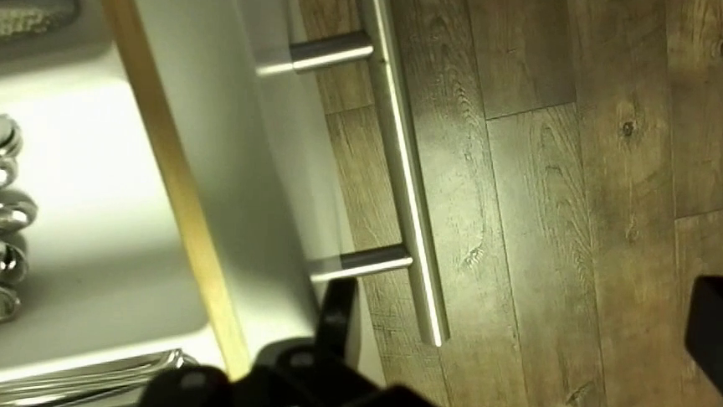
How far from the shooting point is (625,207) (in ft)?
3.343

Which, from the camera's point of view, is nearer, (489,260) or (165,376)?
(165,376)

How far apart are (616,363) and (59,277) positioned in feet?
3.542

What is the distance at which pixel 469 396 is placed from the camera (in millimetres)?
1122

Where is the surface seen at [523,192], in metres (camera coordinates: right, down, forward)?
(0.271, -0.019, 1.012)

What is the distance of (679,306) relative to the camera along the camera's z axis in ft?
3.520

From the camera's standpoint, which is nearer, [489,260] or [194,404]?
[194,404]

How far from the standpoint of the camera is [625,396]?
1128mm

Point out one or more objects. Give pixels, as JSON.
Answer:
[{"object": "divided tray", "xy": [115, 168]}]

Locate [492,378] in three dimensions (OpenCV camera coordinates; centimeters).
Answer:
(24.4, 32.6, 111.1)

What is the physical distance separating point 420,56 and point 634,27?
0.333 metres

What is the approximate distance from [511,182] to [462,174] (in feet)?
0.277

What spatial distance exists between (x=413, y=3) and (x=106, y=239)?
77.1cm

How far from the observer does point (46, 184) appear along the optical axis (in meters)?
0.237

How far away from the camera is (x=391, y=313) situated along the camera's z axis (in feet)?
3.519

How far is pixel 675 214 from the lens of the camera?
1.023 meters

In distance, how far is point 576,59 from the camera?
0.950m

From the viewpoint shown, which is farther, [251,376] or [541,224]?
[541,224]
